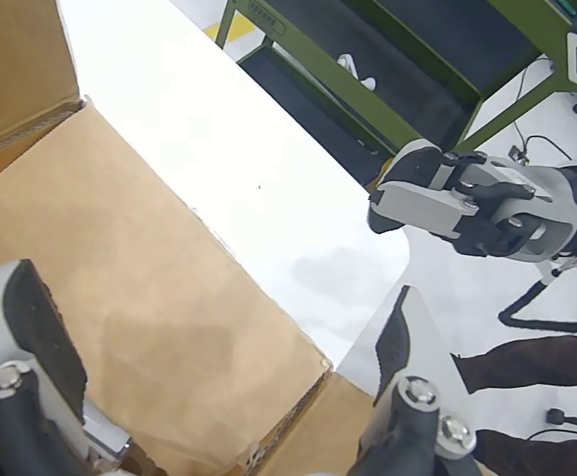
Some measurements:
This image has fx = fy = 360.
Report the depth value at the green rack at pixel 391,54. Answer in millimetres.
Around 1079 millimetres
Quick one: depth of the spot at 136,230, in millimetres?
Around 212 millimetres
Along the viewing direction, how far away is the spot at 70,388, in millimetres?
Around 85 millimetres
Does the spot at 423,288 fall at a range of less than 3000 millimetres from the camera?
Yes
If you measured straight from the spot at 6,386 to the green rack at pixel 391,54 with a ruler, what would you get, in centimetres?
Around 120.0 centimetres
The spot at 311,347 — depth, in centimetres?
Around 22.1 centimetres
